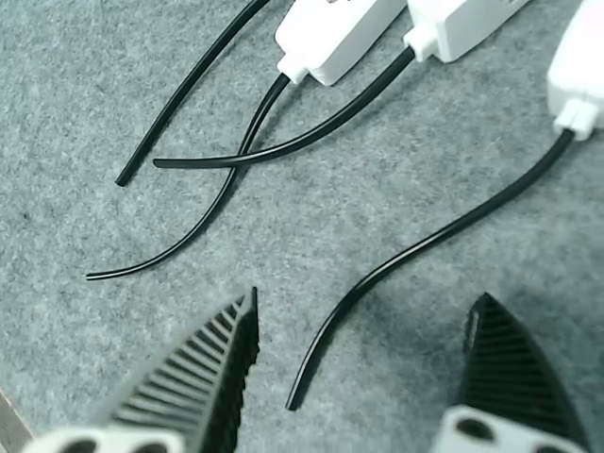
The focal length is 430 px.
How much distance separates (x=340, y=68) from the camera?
0.161 meters

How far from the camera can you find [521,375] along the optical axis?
0.264ft

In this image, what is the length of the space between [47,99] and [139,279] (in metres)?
0.123

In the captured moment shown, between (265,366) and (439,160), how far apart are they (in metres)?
0.094

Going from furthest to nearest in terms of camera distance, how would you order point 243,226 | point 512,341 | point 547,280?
point 243,226
point 547,280
point 512,341

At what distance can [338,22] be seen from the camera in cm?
15.2

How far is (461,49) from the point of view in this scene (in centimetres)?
14.5

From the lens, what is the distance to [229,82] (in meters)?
0.187

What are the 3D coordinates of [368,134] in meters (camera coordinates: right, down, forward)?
(0.028, -0.032, 0.157)

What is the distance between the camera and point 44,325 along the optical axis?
198 millimetres

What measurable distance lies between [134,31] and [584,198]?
210 mm

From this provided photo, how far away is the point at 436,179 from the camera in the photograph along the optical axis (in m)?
0.145

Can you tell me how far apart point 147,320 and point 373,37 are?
142 millimetres

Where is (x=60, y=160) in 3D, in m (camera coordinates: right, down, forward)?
(-0.117, -0.031, 0.218)

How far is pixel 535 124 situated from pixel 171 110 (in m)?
0.146

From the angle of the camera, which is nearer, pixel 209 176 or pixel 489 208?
pixel 489 208

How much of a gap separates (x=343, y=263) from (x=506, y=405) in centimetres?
8.2

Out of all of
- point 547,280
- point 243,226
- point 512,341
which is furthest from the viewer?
point 243,226

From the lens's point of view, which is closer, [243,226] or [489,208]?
[489,208]

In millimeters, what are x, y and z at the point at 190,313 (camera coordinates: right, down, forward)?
(-41, 36, 170)

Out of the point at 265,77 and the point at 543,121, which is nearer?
the point at 543,121

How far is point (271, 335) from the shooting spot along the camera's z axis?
0.156 meters

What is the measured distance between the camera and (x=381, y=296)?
144 millimetres
